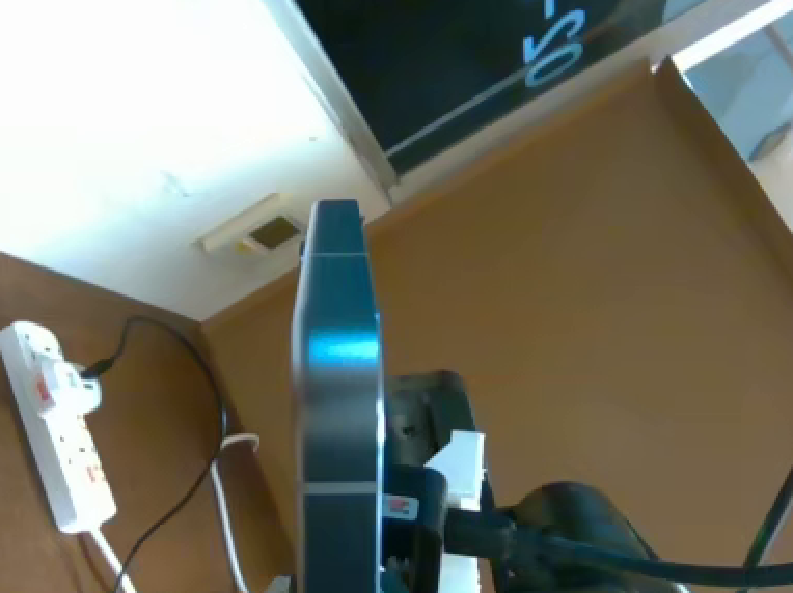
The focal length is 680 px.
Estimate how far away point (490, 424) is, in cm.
90.9
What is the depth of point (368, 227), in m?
1.008
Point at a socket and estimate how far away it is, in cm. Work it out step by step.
Position in the image: (81, 502)
Endpoints: (19, 323), (90, 526)
Size in the image = sqrt((90 - 19)^2 + (526 - 323)^2) = 215 px
True size: about 20.2 cm
Depth = focal length * true size / size in the image = 680 * 20.2 / 215 = 63.9 cm
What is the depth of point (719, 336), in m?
0.826
